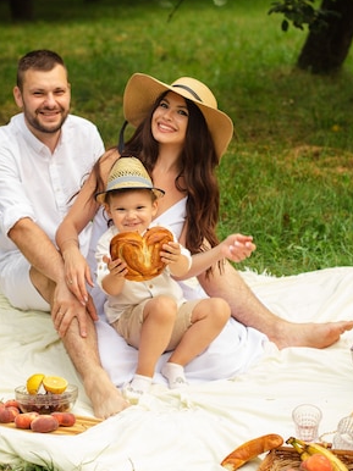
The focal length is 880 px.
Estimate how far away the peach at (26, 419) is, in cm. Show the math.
Edge pixels: (15, 418), (37, 417)
Physical span ≈ 9.6 cm
Apparent span = √((37 − 15)² + (418 − 417)²) = 22 px
Distance from the camera = focal length × physical span / apparent span = 880 × 9.6 / 22 = 384.0 cm
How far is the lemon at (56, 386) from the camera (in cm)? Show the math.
Edge pixels: (42, 384), (68, 384)
Physical span ≈ 11.4 cm
Apparent span = 68 − 42 = 26 px
Distance from the camera = focal length × physical span / apparent span = 880 × 11.4 / 26 = 385.8 cm
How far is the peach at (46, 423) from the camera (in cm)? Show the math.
Edge pixels: (30, 424), (58, 424)
Physical span ≈ 12.1 cm
Apparent span = 58 − 30 = 28 px
Distance from the camera = focal length × physical span / apparent span = 880 × 12.1 / 28 = 380.3 cm
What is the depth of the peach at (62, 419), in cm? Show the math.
Edge pixels: (52, 416), (75, 415)
Physical span ≈ 9.9 cm
Apparent span = √((75 − 52)² + (416 − 415)²) = 23 px
Distance from the camera = focal length × physical span / apparent span = 880 × 9.9 / 23 = 378.8 cm
